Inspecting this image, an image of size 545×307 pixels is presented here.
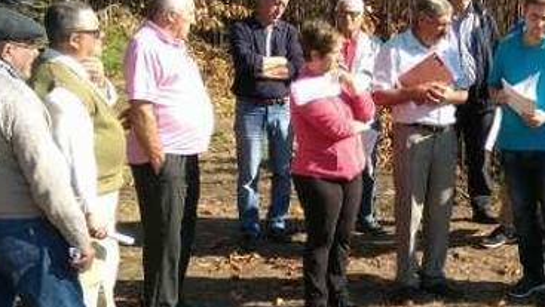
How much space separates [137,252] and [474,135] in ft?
8.71

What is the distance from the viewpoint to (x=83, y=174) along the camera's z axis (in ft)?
13.1

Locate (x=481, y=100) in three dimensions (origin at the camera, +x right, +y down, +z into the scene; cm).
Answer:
(157, -40, 688)

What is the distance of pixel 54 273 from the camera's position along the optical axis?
12.4ft

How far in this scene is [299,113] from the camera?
16.2ft

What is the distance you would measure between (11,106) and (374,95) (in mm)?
2357

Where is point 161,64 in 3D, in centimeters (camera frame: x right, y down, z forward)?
(-54, -44, 474)

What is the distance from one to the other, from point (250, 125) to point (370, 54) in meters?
0.99

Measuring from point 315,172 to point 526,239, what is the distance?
1.47m

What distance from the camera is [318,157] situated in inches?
194

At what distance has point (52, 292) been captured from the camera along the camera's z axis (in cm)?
377

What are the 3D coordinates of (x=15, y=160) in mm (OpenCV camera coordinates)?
(-938, 26, 3647)

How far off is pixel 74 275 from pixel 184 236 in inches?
53.7

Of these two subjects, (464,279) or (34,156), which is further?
(464,279)

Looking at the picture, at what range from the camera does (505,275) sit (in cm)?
611

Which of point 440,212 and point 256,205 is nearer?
point 440,212

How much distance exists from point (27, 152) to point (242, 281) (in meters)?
2.86

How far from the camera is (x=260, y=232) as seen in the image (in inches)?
281

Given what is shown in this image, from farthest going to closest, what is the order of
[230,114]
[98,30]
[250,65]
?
[230,114] → [250,65] → [98,30]

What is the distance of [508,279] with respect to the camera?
19.7 feet

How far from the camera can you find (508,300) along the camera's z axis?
5.58 metres

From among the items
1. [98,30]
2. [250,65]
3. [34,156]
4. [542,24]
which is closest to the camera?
[34,156]

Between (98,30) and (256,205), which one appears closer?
(98,30)
